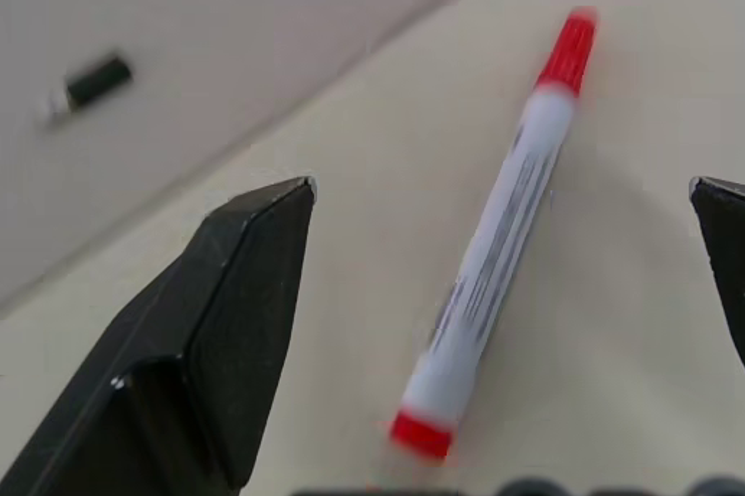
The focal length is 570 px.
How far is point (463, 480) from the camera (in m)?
0.127
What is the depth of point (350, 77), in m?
0.190
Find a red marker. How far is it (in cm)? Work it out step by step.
Location: (500, 225)
Edges: (479, 221), (526, 240)
Size in pixels = √((526 − 479)² + (240 − 221)²) = 51 px
Physical size ≈ 1.3 cm
Distance = focal length × physical size / size in pixels = 570 × 1.3 / 51 = 14.5 cm
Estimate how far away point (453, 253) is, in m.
0.152
